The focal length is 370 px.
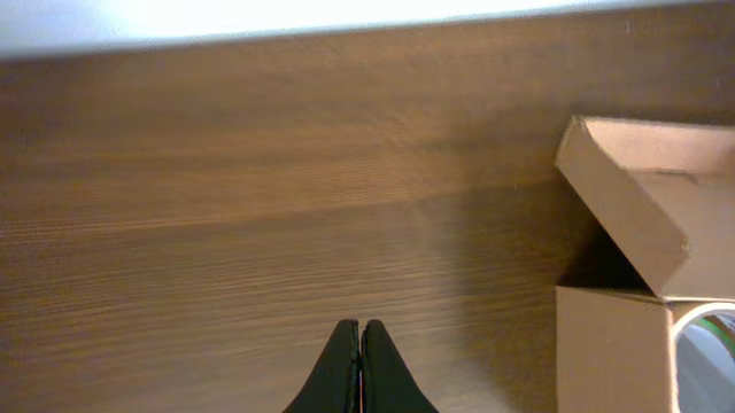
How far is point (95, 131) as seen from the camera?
0.29 m

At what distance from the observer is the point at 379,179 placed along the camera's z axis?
0.30m

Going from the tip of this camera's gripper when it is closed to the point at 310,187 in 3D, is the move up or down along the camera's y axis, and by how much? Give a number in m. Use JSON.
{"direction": "up", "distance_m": 0.050}

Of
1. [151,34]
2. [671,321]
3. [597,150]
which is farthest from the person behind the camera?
[151,34]

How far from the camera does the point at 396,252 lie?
0.972 feet

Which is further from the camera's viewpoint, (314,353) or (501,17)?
(501,17)

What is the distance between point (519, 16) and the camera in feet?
1.08

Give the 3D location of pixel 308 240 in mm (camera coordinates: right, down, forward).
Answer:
(-47, 26, 292)

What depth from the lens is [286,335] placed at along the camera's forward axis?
282 millimetres

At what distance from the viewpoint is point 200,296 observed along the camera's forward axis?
0.922 ft

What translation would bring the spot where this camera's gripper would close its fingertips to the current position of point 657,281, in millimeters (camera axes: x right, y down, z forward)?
(160, 7, 108)

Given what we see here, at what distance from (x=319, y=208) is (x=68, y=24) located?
22.4cm

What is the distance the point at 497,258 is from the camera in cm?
30.2

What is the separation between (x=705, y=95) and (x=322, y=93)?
344 mm

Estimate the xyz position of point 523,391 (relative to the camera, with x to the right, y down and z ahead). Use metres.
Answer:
(0.122, 0.145, 0.291)

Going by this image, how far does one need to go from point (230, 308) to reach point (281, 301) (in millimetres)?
39

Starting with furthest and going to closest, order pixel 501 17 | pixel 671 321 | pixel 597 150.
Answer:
pixel 501 17
pixel 597 150
pixel 671 321

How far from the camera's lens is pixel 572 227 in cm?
31.0

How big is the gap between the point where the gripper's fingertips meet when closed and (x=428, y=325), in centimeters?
21.0

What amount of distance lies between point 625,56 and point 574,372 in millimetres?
276

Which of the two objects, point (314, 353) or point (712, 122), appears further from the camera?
point (712, 122)

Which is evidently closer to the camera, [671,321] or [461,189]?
[671,321]

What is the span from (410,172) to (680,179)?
0.24 metres

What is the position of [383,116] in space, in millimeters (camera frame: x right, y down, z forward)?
(12, -76, 309)

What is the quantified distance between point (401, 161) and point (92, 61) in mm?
261

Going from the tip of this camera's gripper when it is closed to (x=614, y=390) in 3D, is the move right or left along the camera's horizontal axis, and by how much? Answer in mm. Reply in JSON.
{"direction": "right", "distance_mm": 154}

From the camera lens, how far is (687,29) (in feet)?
1.12
